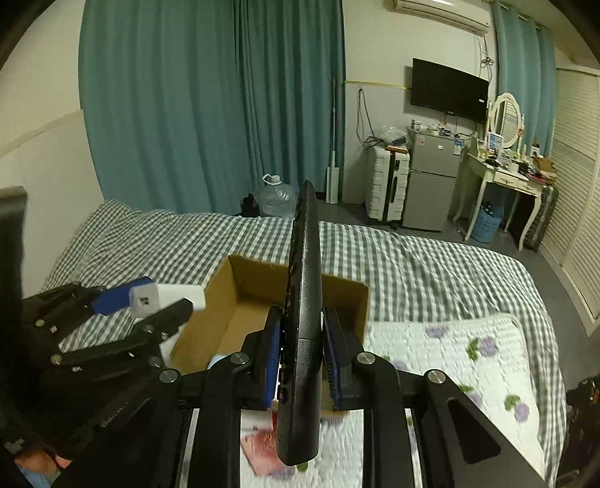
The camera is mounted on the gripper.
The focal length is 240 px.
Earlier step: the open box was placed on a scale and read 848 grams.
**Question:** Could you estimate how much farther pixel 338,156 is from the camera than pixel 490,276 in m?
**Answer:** ~1.661 m

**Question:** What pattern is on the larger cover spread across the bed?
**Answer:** Dark and white checks

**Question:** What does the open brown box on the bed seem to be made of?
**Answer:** The open brown box seems to be made of cardboard.

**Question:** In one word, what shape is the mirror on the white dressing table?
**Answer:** Oval

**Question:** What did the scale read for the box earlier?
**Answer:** The scale read 848 grams.

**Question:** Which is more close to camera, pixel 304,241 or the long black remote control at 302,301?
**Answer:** the long black remote control at 302,301

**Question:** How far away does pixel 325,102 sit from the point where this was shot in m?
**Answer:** ~1.828 m

